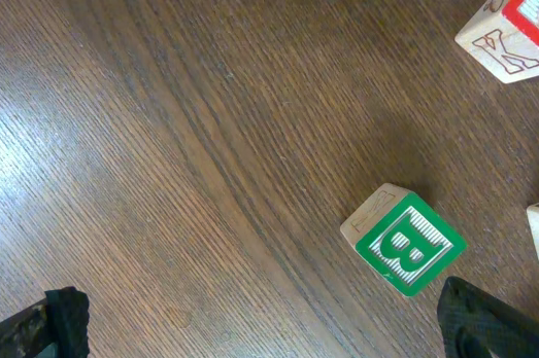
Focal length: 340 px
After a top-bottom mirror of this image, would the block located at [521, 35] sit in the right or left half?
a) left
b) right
b)

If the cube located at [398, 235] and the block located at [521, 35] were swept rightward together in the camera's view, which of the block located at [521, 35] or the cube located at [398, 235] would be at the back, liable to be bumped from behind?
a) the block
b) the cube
b)

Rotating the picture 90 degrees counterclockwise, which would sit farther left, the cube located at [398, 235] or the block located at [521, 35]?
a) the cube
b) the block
b)

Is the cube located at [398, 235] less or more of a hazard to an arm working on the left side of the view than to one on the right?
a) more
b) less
b)

